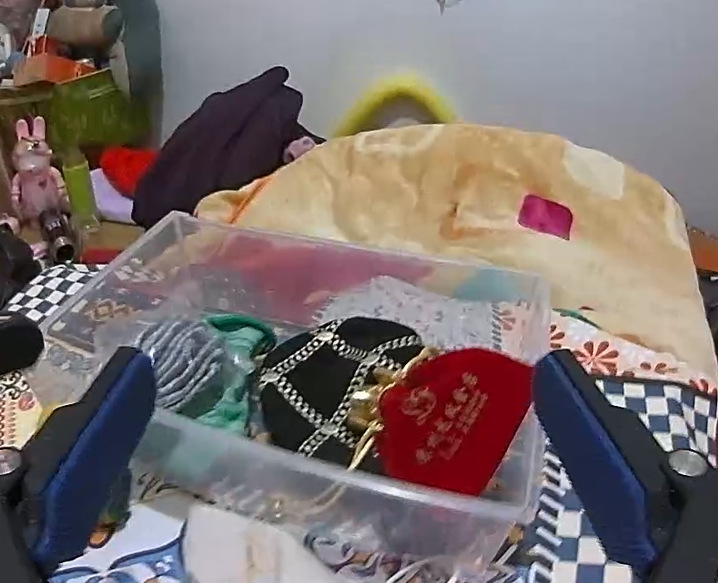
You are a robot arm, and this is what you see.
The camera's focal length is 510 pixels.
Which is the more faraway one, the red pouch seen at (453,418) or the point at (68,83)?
the point at (68,83)
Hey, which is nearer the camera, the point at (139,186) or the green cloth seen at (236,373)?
the green cloth seen at (236,373)
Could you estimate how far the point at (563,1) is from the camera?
122.9 cm
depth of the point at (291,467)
18.9 cm
